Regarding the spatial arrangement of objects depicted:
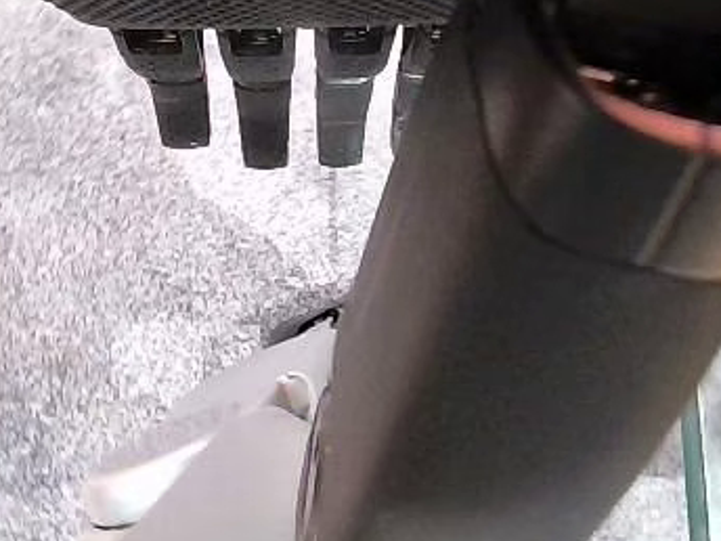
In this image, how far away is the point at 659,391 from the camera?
0.066 m

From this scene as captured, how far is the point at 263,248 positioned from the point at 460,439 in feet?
1.617

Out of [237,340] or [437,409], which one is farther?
[237,340]

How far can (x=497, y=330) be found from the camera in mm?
62

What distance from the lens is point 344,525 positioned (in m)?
0.086

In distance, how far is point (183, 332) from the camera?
54.9 cm

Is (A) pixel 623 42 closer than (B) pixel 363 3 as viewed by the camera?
Yes

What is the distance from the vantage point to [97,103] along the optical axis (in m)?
0.556

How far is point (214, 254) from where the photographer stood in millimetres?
553

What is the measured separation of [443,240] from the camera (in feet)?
0.204

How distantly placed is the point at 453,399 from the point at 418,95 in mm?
32

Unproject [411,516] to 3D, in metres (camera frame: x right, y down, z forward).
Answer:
(0.006, 0.029, 0.081)

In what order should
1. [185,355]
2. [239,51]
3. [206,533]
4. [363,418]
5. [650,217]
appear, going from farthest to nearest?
1. [185,355]
2. [206,533]
3. [239,51]
4. [363,418]
5. [650,217]

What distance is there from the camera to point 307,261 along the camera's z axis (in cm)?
55.3

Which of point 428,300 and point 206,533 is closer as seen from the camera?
point 428,300

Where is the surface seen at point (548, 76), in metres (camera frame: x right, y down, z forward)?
(0.015, -0.016, 0.051)

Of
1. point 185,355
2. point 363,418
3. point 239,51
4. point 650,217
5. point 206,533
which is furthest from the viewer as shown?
point 185,355

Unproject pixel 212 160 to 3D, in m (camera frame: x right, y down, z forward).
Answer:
(-0.134, -0.098, 0.556)

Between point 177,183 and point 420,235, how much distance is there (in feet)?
1.718

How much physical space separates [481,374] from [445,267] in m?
0.012

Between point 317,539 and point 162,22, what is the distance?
7.6 cm

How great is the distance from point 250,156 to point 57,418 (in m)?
0.455

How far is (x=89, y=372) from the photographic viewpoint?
0.547 metres
